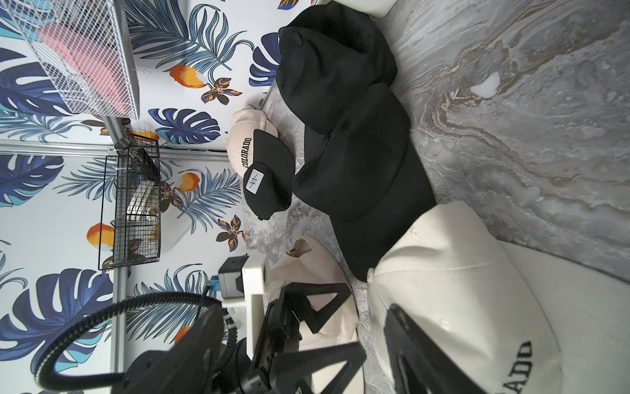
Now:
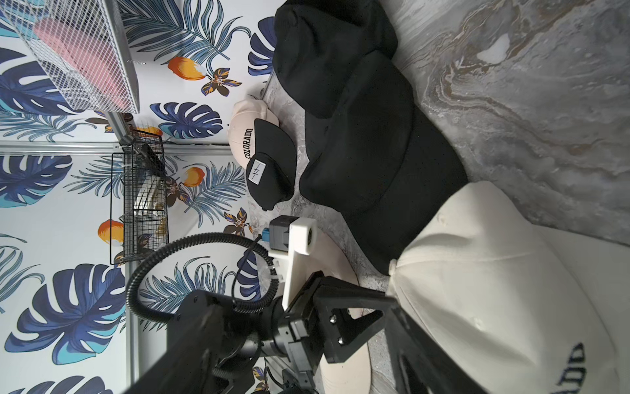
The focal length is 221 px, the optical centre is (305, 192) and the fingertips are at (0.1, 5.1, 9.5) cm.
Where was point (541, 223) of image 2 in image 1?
[527, 246]
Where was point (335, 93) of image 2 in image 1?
[336, 112]
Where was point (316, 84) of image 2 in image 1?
[318, 103]
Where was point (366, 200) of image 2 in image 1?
[354, 216]
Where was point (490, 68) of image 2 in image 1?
[482, 101]
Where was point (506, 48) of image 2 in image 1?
[497, 85]
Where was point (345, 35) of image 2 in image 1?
[348, 60]
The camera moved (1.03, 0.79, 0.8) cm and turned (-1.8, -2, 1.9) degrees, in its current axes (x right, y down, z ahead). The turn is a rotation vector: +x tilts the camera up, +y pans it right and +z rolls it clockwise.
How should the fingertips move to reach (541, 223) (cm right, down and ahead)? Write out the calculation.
In image 1: (527, 246)
Lens distortion: small, but non-square pixels can throw off triangulation
Depth by eye ≈ 16.4 cm
Right of the camera ≈ 17.6 cm
Down from the camera ≈ 2.1 cm
From the fingertips = (right, down, depth) - fingertips = (17.6, 2.1, 16.4) - (0.1, 5.1, 9.5) = (17.5, -3.0, 6.9) cm
Between the fingers? no
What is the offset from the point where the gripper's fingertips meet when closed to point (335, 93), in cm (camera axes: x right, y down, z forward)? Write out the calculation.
In image 1: (336, 112)
Lens distortion: small
Without the rotation = (336, 112) rotated by (1.8, 2, -1.9) degrees = (341, 102)
Parallax in y = 102 - 93 = 9 px, too small to triangulate
Depth by eye ≈ 28.0 cm
Right of the camera ≈ 3.8 cm
Down from the camera ≈ -11.8 cm
From the fingertips = (right, down, depth) - fingertips = (3.8, -11.8, 28.0) - (0.1, 5.1, 9.5) = (3.7, -16.9, 18.5) cm
Between the fingers? no
